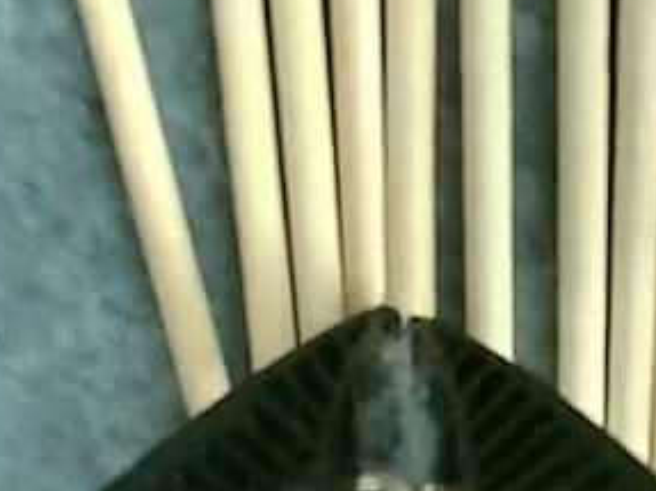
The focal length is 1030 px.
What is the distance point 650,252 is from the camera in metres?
0.121

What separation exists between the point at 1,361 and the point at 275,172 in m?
0.043

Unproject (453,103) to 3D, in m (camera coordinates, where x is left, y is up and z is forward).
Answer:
(-0.015, 0.017, 0.122)

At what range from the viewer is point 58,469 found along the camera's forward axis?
140 millimetres

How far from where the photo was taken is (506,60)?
11.7cm

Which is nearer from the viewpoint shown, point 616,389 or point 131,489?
point 131,489

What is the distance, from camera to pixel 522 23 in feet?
0.387

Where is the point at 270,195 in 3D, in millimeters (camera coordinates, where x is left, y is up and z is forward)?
(7, 6, 125)

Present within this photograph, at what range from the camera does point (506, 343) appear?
12.8 centimetres

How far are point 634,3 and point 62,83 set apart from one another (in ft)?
0.222

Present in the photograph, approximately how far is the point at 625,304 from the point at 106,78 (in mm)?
67

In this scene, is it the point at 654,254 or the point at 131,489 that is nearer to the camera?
the point at 131,489

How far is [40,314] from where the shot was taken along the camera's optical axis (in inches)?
5.29

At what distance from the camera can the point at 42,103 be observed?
12.7cm

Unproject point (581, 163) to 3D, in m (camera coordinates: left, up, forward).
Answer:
(-0.030, 0.010, 0.120)

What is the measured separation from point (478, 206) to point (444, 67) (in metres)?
0.017

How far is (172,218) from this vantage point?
0.421 ft

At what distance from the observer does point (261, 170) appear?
0.124 metres

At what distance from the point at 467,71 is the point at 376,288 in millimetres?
29
